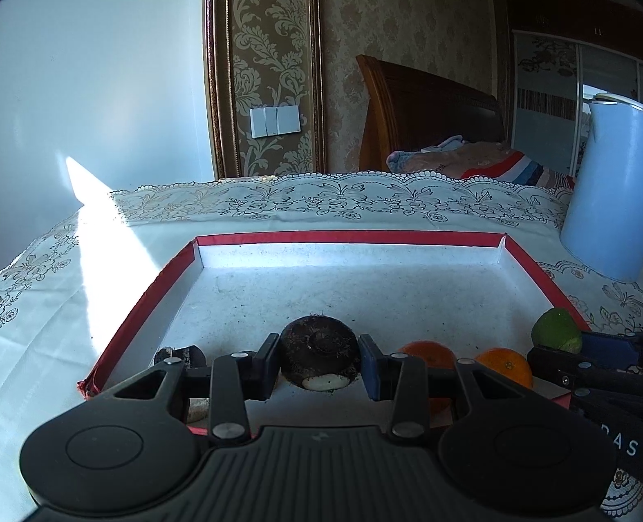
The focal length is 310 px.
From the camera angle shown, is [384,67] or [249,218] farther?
[384,67]

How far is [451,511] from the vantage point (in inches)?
1.38

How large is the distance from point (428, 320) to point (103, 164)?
2.688 feet

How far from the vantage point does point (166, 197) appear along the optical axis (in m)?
0.514

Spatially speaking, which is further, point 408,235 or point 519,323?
point 408,235

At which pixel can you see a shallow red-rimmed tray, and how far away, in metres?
(146, 307), 0.198 metres

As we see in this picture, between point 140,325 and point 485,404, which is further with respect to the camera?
point 140,325

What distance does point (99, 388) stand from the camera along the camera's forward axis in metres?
0.130

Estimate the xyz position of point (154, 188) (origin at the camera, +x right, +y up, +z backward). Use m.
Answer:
(-0.346, 0.153, -0.556)

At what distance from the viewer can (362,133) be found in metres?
1.169

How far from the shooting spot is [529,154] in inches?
106.82

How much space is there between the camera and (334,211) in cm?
41.3

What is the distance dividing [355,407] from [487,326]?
0.406 ft

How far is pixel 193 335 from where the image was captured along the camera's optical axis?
20.9cm

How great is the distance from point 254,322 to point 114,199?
21.31 inches

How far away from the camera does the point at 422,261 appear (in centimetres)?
27.9

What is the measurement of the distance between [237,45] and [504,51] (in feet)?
8.803

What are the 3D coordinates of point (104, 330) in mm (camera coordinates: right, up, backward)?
(-183, -58, -206)
